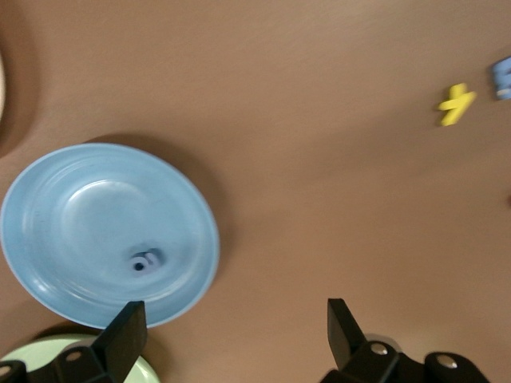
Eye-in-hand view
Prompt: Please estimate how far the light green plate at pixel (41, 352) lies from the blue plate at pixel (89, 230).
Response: 6.3 inches

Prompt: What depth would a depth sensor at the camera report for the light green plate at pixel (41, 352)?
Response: 13.3 inches

